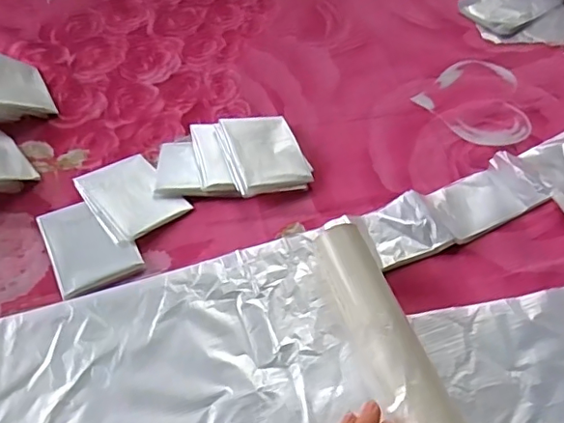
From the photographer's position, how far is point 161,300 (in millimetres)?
404

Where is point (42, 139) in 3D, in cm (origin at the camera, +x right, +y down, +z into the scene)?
(-22.1, -6.7, 50.8)

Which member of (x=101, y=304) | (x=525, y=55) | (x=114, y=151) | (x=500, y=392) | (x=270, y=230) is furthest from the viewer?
(x=525, y=55)

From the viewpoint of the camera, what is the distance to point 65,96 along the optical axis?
0.542 meters

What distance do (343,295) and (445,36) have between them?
14.46 inches

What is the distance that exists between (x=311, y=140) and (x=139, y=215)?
17.2 cm

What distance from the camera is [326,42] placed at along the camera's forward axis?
0.595 metres

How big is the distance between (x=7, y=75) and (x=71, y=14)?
0.144m

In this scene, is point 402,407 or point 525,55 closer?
point 402,407

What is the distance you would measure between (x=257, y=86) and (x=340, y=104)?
89 millimetres

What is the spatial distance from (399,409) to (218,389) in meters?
0.120

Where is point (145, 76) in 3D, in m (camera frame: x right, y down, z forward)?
(-0.142, -0.140, 0.567)

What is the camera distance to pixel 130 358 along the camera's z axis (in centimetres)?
37.7

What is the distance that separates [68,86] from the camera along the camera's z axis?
55.2 centimetres

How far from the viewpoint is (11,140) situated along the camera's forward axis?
49.8 centimetres

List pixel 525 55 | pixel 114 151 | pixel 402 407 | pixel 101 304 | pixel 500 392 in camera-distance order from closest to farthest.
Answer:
1. pixel 402 407
2. pixel 500 392
3. pixel 101 304
4. pixel 114 151
5. pixel 525 55

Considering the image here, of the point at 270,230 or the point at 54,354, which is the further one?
the point at 270,230

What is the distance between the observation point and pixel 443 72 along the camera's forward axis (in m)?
0.565

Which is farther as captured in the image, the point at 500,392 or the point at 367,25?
the point at 367,25

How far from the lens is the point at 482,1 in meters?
0.623

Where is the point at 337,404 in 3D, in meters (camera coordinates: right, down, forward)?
(0.035, 0.122, 0.340)

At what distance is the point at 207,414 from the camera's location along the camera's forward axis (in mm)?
351

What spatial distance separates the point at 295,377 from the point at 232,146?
210 millimetres
